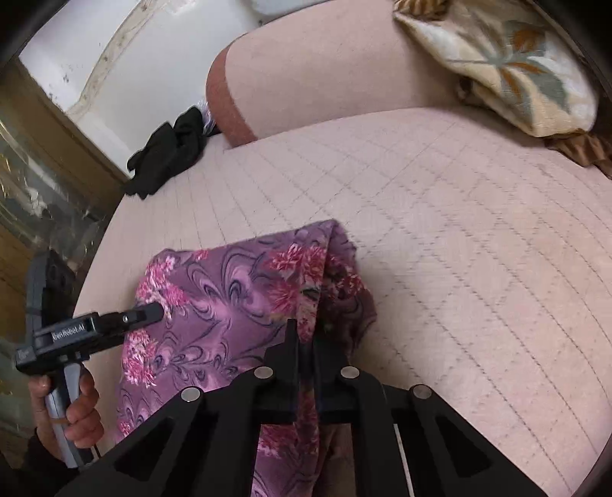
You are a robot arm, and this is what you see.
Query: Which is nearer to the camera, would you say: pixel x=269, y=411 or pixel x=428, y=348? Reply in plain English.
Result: Pretty sure it's pixel x=269, y=411.
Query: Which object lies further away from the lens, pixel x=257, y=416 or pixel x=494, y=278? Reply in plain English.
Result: That's pixel x=494, y=278.
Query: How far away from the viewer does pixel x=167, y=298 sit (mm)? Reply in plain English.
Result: Pixel x=167, y=298 sits about 171 mm away.
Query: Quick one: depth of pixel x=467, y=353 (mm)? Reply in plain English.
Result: 112 mm or so.
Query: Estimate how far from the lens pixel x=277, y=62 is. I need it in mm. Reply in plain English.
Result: 281 mm or so.
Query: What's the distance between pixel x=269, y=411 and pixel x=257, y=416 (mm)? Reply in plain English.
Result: Estimated: 4 mm.
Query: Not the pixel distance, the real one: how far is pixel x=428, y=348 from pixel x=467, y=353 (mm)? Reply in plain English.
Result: 27 mm or so.
